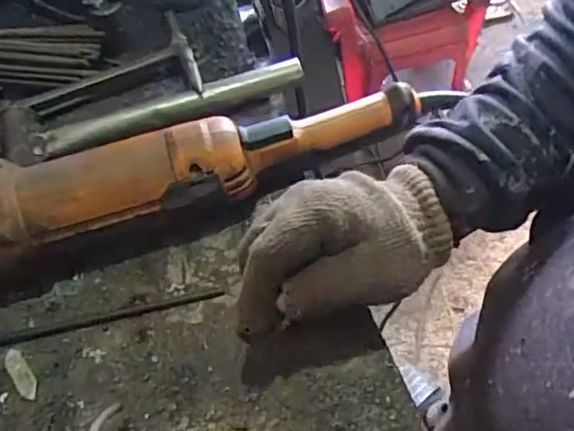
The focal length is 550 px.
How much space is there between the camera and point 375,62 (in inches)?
56.77

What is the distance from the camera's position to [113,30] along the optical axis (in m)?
0.485

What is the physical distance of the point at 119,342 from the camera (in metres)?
0.369

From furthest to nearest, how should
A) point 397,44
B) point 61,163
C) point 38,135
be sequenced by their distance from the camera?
point 397,44
point 38,135
point 61,163

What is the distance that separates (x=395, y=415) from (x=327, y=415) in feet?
0.131

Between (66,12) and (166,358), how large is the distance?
13.70 inches

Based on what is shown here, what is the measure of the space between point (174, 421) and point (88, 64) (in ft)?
0.992

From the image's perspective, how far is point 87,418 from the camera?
34.6 centimetres

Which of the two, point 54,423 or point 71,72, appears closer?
point 54,423

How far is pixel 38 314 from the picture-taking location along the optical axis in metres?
0.385

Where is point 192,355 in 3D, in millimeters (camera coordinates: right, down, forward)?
(-62, 91, 361)

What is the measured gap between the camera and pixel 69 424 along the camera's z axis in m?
0.344

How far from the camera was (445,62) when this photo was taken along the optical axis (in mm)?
1500

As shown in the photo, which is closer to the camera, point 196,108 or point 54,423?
point 54,423

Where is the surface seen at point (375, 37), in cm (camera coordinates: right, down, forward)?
(22.8, -45.8, 142.1)

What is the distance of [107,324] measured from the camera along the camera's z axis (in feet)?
1.231

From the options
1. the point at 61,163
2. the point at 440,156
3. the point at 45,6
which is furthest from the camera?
the point at 45,6

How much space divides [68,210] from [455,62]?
1.370 metres

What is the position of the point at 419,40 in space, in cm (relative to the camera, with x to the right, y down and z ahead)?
(34.4, -45.4, 143.2)

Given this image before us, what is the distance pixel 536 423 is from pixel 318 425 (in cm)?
12.8

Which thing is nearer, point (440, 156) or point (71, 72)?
point (440, 156)

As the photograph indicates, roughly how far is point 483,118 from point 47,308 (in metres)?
0.314

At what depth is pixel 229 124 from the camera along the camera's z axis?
0.379 meters
